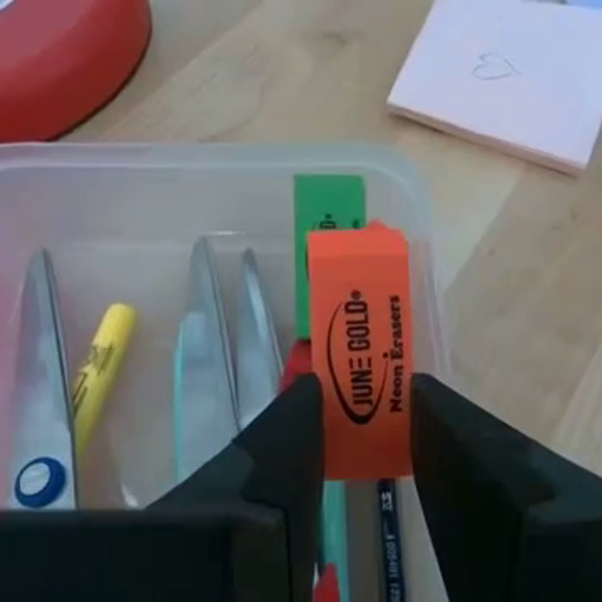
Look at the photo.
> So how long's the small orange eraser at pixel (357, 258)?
~1.9 inches
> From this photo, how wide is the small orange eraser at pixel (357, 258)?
~0.7 inches
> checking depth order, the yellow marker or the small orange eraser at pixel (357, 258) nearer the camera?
the small orange eraser
